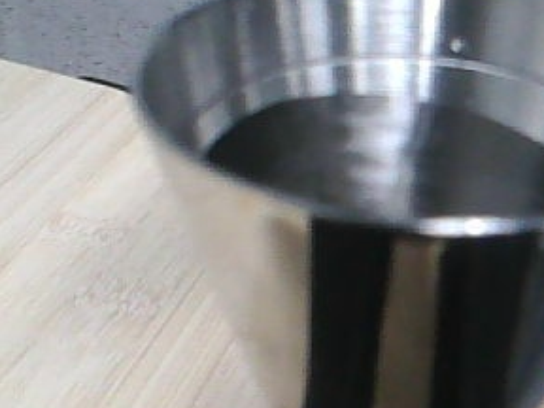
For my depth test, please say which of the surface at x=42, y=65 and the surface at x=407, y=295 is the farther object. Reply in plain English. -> Ranking the surface at x=42, y=65 and the surface at x=407, y=295 by depth, the farther comes out as the surface at x=42, y=65.
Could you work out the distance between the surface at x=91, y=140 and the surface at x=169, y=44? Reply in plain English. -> The segment joining the surface at x=91, y=140 and the surface at x=169, y=44 has a length of 19.6cm.
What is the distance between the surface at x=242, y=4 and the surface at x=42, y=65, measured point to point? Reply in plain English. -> In the real scene, the surface at x=242, y=4 and the surface at x=42, y=65 are separated by 27.2cm, point to point.
